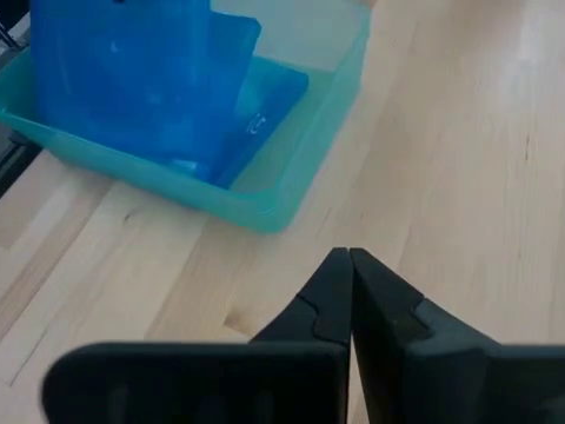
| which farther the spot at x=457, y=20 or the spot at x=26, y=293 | The spot at x=457, y=20 |
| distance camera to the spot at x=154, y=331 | 0.253 metres |
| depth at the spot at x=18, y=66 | 0.300 metres |
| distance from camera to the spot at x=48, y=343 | 0.263 metres |
